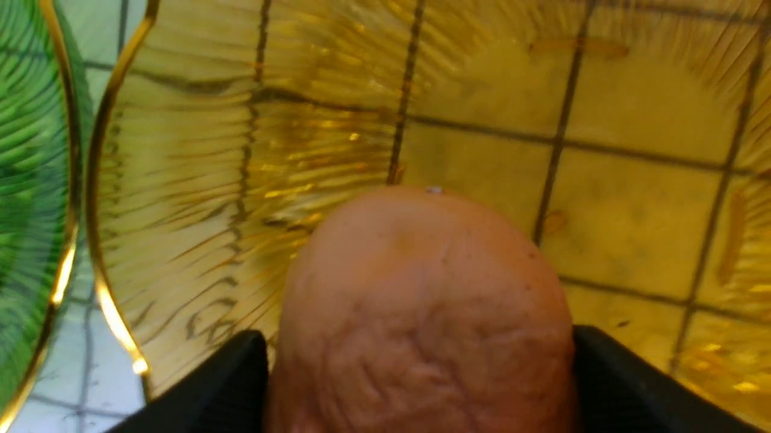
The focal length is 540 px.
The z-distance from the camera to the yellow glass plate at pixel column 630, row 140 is 166 millimeters.
